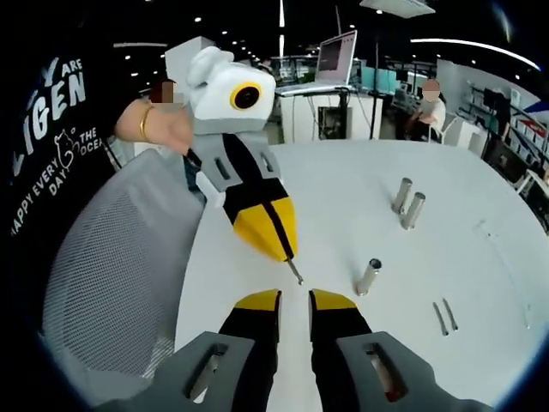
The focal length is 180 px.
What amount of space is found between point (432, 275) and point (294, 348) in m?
0.21

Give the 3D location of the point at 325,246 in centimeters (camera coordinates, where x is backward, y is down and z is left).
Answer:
(-24.8, 5.2, -5.6)

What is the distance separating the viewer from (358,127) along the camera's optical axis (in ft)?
6.06

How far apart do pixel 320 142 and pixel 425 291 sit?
0.49m

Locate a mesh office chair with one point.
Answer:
[111,257]

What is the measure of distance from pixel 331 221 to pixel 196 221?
0.25 metres

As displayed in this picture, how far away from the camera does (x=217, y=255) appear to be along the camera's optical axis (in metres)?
0.25

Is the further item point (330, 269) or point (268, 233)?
point (330, 269)

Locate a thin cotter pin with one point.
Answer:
(293,270)

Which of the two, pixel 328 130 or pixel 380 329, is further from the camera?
pixel 328 130

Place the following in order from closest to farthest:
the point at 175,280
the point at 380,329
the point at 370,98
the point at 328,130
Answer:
the point at 380,329
the point at 175,280
the point at 370,98
the point at 328,130

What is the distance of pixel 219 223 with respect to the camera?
302 mm

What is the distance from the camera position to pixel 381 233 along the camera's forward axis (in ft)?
0.83

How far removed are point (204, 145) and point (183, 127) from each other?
57mm

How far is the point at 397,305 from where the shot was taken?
0.17 metres

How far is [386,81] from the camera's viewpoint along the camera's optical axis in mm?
1208

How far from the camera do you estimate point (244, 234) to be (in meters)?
0.13

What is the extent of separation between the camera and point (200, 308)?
187 millimetres

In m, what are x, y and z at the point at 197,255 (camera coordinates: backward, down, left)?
(-0.252, 0.070, 0.136)
